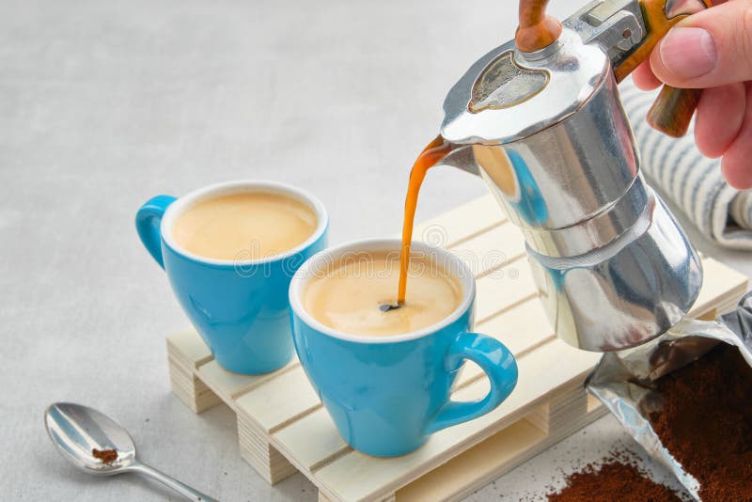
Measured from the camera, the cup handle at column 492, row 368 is 53.4 centimetres away.
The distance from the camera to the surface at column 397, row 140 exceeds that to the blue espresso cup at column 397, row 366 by 31.1 centimetres.
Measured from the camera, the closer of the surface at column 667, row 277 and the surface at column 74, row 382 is the surface at column 667, row 277.
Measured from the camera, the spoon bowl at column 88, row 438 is 60.6 centimetres away.
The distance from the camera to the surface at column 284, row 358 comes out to 60.0 centimetres.
